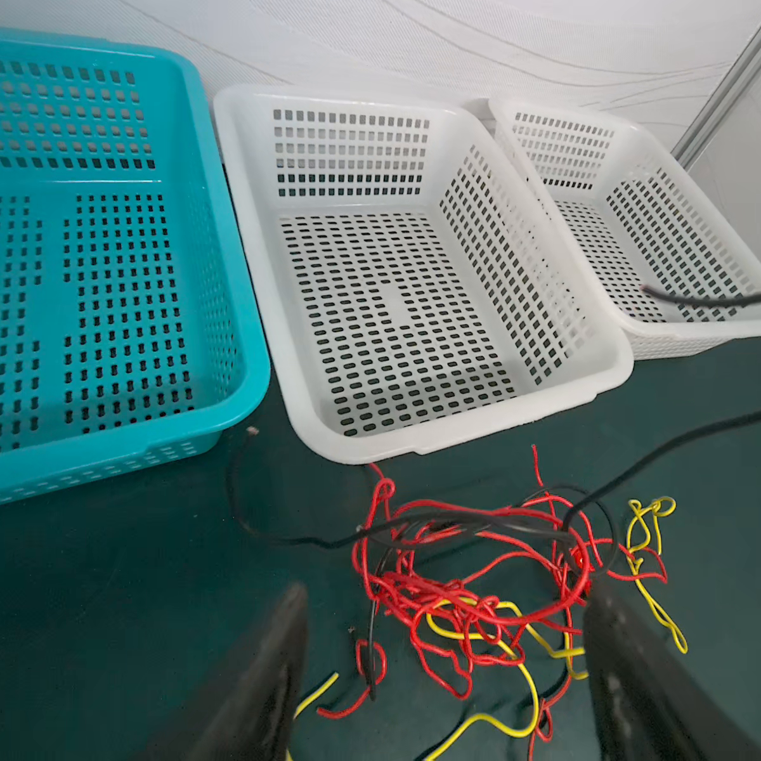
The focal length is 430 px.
Prompt: To push the teal basket at <56, 355> off the farther of the photo's left and right edges, which side of it do I poke, right or left?
Response: left

Prompt: Is the teal basket at <56, 355> neither left of the centre nor in the exact middle of the photo?
Response: no

